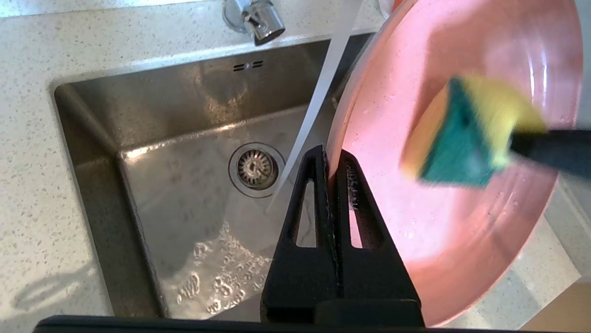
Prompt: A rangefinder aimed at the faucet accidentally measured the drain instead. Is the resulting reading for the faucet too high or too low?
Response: too high

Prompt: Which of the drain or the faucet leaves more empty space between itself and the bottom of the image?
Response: the faucet

